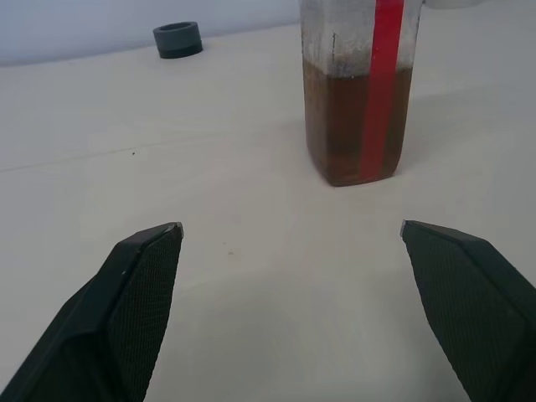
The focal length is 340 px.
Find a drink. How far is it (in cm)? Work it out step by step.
Pixel: (352, 126)
Edges: (304, 93), (409, 93)
Apparent size = 409 - 304 = 105 px
True size: about 6.1 cm
Depth = focal length * true size / apparent size = 340 * 6.1 / 105 = 19.8 cm
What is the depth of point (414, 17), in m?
0.156
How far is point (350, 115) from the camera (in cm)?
18.0
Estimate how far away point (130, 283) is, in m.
0.066
